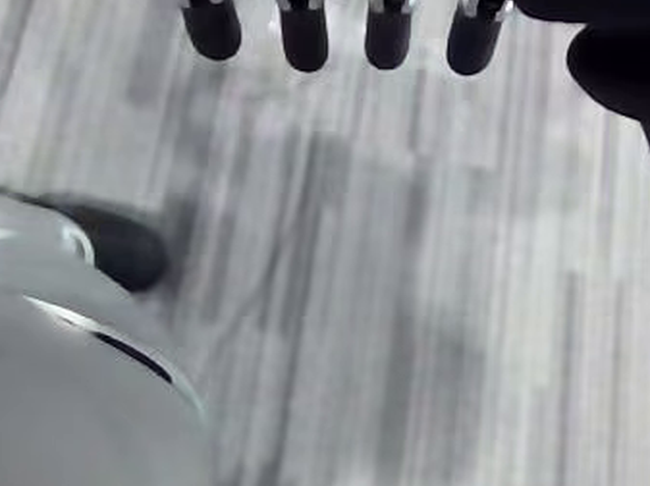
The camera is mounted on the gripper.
Q1. Next, the distance between the surface at (224, 348) and the surface at (352, 87). I need it in mm.
A1. 320 mm

Q2. Next, the distance between the surface at (255, 417) and the surface at (523, 440). I need it in mm.
A2. 330 mm

Q3. Next, the distance between the surface at (506, 182) and the surface at (286, 99). I need it in mm.
A3. 294 mm

Q4. Is the surface at (506, 182) more distant from the camera than 440 mm? Return a boolean.
A4. true

Q5. Give me the range from the camera to the surface at (523, 440). I need it in mm.
A5. 724 mm

Q6. From the camera, how far is the surface at (340, 151) (mm)?
A6. 657 mm

Q7. Compute the depth of the surface at (286, 99) in camera coordinates. I need it in mm.
A7. 640 mm

